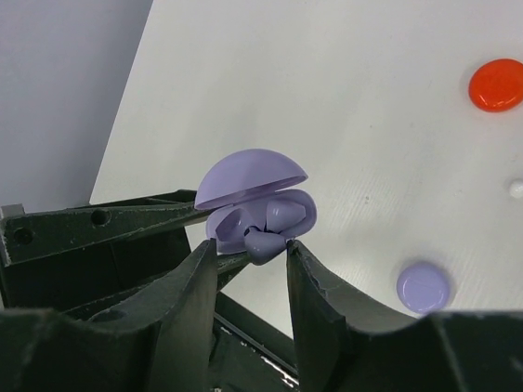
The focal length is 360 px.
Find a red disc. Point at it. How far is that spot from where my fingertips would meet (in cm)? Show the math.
Where the fingertips would meet: pixel (251, 246), depth ≈ 14.9 cm
Red disc: pixel (501, 84), depth ≈ 33.2 cm
Forward = object depth - fingertip depth = 33.2 - 14.9 = 18.3 cm
Right of the fingertips ≈ 22.9 cm
Down from the fingertips ≈ -12.9 cm
Total distance = √(forward² + right² + down²) = √(18.3² + 22.9² + (-12.9)²) = 32.0 cm
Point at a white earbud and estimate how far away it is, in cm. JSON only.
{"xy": [519, 188], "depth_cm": 32.7}
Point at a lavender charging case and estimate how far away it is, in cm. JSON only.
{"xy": [259, 215], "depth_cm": 14.6}
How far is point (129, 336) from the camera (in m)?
0.044
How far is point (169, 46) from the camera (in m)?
0.580
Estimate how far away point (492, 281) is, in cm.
33.9
